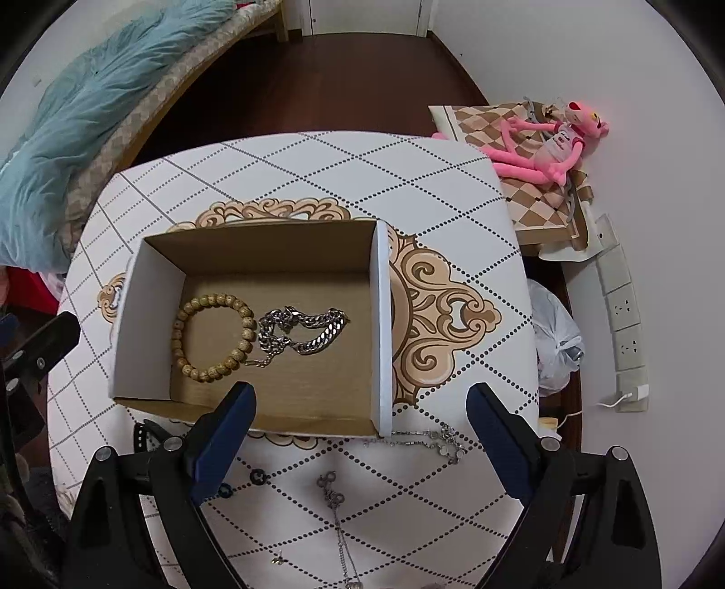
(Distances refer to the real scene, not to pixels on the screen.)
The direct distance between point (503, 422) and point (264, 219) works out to 24.3 cm.
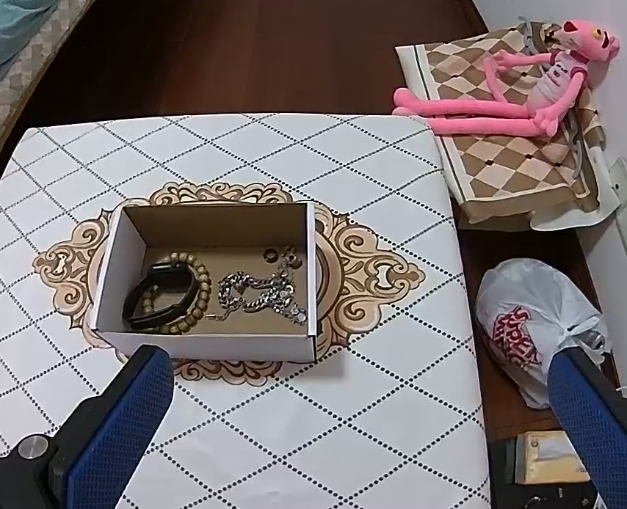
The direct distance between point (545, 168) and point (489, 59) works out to 27.5 cm.
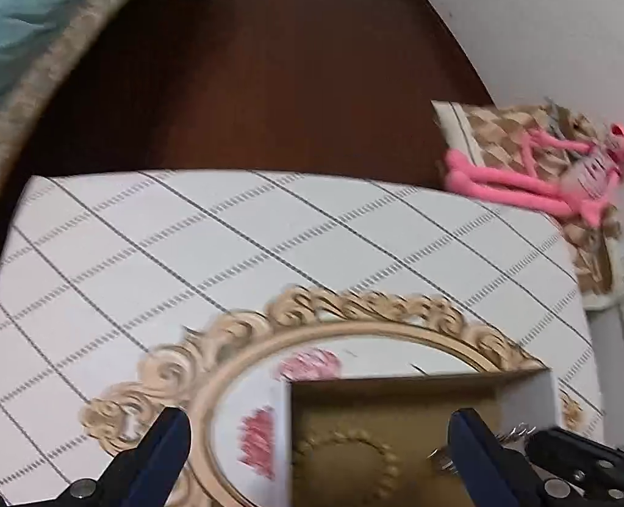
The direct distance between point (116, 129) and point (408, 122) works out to 85.6 cm.
